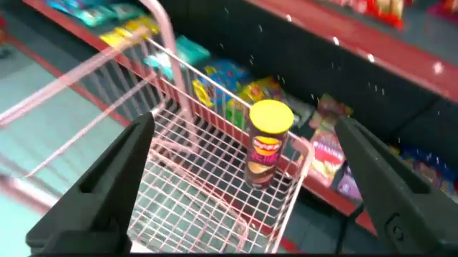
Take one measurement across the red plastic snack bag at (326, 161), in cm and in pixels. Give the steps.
Actual span: about 17.0 cm
Edges: (325, 185), (329, 131)
Span in the image = sqrt((329 - 325)^2 + (185 - 131)^2) = 54 px
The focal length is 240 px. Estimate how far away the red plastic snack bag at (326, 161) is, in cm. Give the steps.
Distance = focal length * actual span / span in the image = 240 * 17.0 / 54 = 75.6 cm
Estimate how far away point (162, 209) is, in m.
1.03
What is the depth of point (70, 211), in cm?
7.3
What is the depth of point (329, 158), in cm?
69.4
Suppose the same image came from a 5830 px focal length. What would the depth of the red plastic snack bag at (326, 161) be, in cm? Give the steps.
Distance = focal length * actual span / span in the image = 5830 * 17.0 / 54 = 1835.4 cm
